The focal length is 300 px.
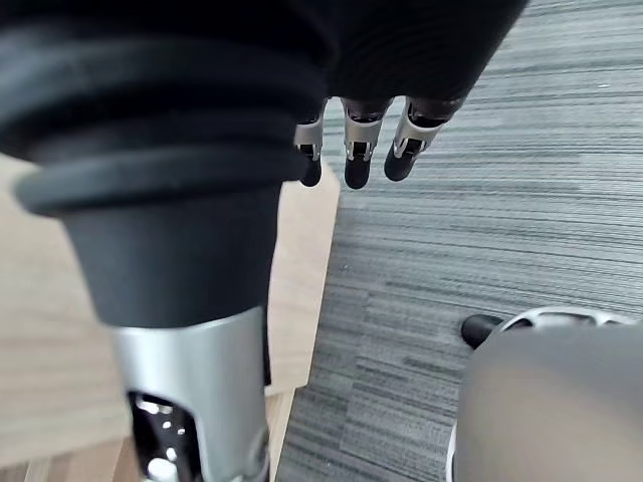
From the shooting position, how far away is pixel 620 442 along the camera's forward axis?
0.141 meters

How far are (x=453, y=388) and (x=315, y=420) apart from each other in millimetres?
272

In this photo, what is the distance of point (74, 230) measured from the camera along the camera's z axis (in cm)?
5.3

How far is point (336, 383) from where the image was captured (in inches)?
23.94

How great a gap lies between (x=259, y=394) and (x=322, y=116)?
0.103 meters

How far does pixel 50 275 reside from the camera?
0.709 feet

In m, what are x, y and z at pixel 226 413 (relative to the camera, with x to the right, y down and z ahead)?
(-0.017, 0.032, 0.060)

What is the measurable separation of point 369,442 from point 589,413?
19.00 inches

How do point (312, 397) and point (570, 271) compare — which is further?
point (312, 397)

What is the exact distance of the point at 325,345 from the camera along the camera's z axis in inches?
25.01

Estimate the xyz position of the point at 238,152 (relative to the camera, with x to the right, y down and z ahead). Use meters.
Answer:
(-0.013, -0.017, 0.051)

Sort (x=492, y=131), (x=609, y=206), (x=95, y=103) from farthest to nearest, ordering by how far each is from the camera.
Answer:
(x=492, y=131) → (x=609, y=206) → (x=95, y=103)

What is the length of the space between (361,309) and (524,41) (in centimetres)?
66.0

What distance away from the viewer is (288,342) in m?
0.555

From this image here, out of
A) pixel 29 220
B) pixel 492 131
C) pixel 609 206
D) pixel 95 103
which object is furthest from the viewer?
pixel 492 131

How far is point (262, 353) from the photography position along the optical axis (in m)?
0.068

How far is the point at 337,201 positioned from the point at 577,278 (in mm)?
463

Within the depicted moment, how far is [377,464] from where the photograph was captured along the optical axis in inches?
21.39

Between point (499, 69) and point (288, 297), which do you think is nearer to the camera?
point (288, 297)

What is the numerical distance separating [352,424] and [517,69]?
2.588 feet

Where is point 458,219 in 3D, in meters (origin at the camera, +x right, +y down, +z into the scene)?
(0.287, -0.066, 0.592)

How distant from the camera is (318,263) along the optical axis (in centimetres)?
64.1
